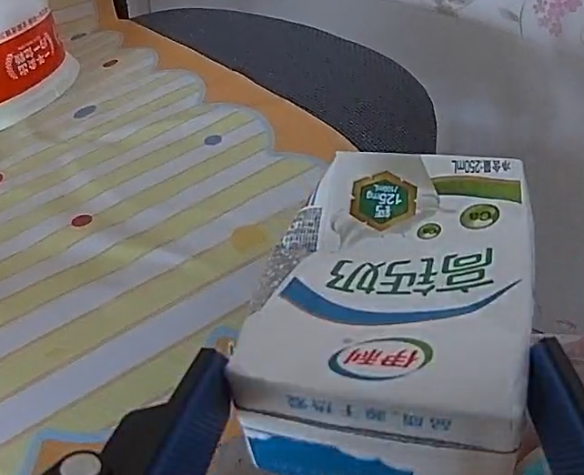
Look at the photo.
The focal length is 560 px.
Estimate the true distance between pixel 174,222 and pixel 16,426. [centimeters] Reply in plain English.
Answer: From pixel 174,222 to pixel 16,426 it is 10.7 centimeters.
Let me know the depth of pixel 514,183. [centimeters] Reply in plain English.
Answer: Pixel 514,183 has a depth from the camera of 16.5 centimeters.
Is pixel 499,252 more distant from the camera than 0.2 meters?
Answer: No.
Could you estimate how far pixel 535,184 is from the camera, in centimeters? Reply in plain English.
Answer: From the lens, pixel 535,184 is about 62.5 centimeters away.
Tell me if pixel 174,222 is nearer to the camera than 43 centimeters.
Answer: Yes.
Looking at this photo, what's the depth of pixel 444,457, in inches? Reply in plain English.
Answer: From the viewpoint of this photo, pixel 444,457 is 4.2 inches away.
